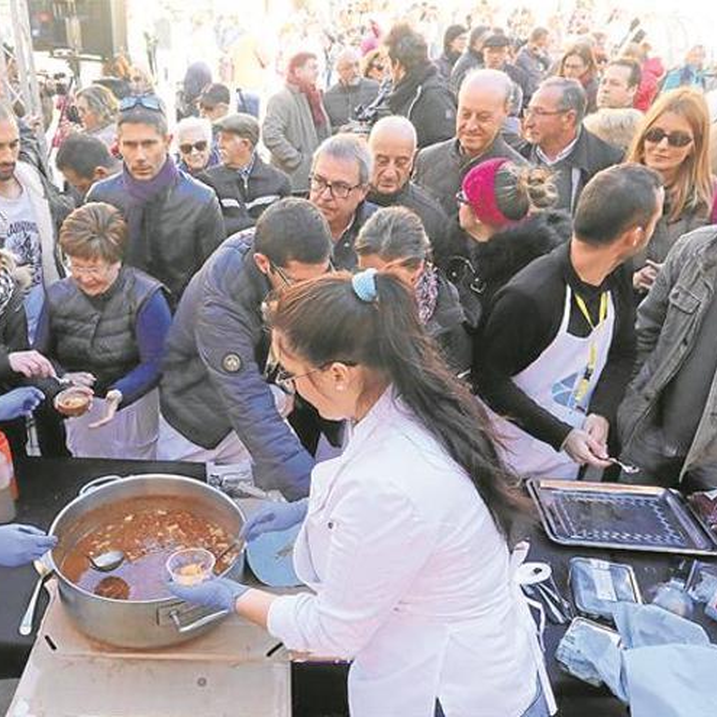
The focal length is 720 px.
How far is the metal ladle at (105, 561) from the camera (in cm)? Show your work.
Edge pixels: (90, 567), (125, 555)
Physical size ≈ 9.8 cm
Size in the image = √((125 − 90)² + (567 − 555)²) = 37 px
Distance from the camera = focal length × physical size / size in the image = 720 × 9.8 / 37 = 190.7 cm
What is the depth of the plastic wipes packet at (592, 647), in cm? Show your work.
Edge pixels: (557, 647), (618, 674)
Physical size ≈ 16.5 cm
Size in the image = √((618 − 557)² + (674 − 647)²) = 67 px
Distance from the camera = focal length × physical size / size in the image = 720 × 16.5 / 67 = 177.3 cm
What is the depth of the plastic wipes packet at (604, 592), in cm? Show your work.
Edge pixels: (569, 587), (639, 587)
Physical size ≈ 18.9 cm
Size in the image = 639 − 569 = 70 px
Distance from the camera = focal length × physical size / size in the image = 720 × 18.9 / 70 = 194.4 cm
